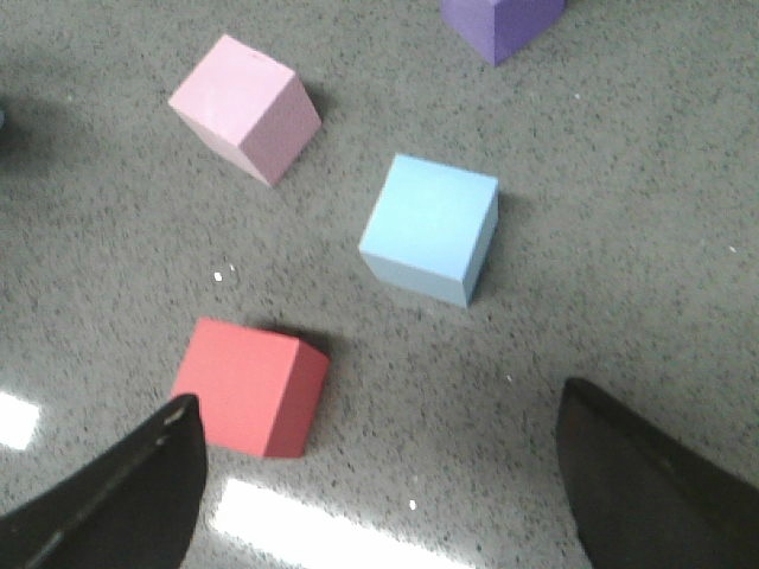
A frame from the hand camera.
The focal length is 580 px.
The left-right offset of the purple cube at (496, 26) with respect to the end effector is 6.9 cm right.
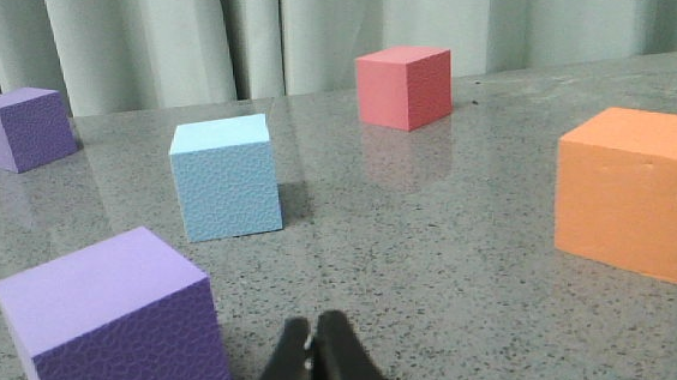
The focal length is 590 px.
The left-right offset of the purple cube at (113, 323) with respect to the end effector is 6.7 cm left.
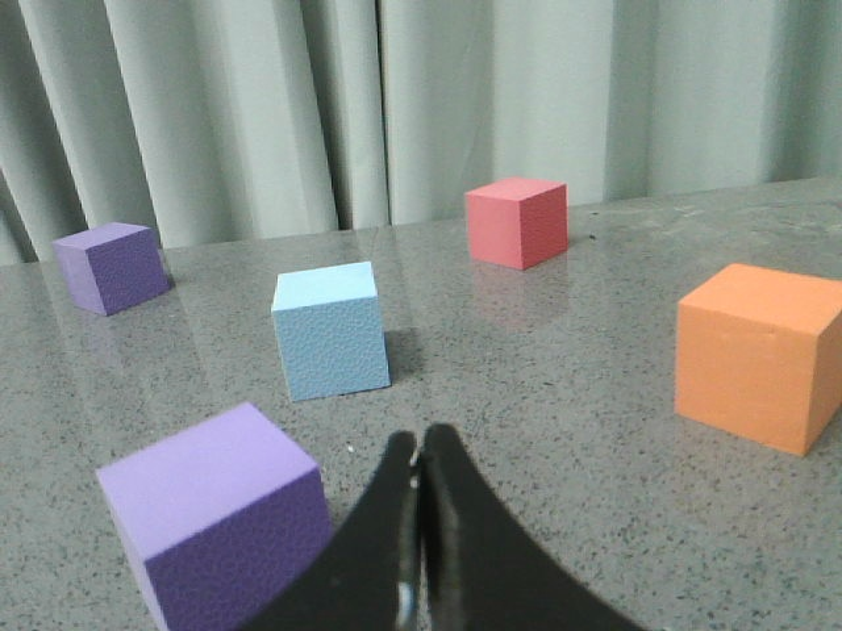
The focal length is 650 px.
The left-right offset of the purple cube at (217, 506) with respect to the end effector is 6.8 cm left.
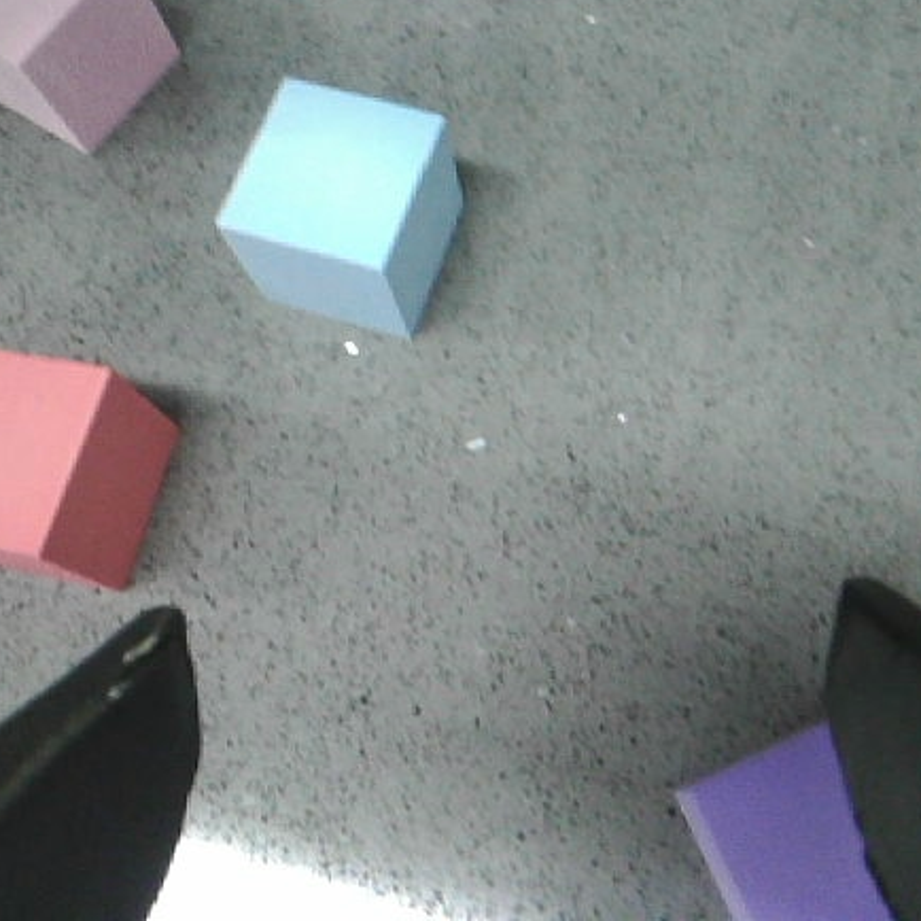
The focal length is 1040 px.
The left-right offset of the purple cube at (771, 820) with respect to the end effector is 6.4 cm right.
